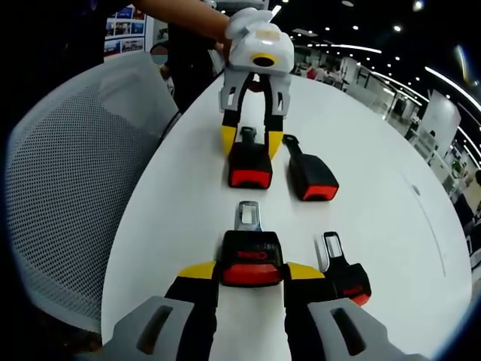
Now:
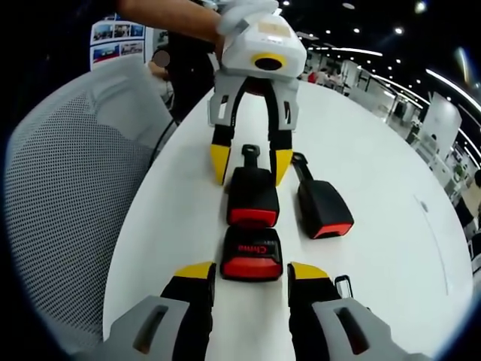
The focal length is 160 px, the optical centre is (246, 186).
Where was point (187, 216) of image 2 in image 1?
[193, 182]
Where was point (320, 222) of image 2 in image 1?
[307, 182]
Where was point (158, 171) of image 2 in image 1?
[167, 149]
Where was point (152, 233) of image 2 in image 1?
[162, 196]
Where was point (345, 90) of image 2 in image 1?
[344, 86]
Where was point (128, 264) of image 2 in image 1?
[138, 223]
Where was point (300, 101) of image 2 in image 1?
[293, 93]
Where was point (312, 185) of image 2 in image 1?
[301, 157]
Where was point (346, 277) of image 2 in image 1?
[335, 234]
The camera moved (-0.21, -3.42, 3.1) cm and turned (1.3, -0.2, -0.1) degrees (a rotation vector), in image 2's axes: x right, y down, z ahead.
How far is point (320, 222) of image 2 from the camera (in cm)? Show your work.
Same point in image 1: (307, 182)
Lens distortion: too large to triangulate
Estimated depth ≈ 14.0 cm
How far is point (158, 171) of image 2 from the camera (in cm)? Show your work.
Same point in image 1: (167, 149)
Lens distortion: too large to triangulate
Estimated depth ≈ 21.1 cm
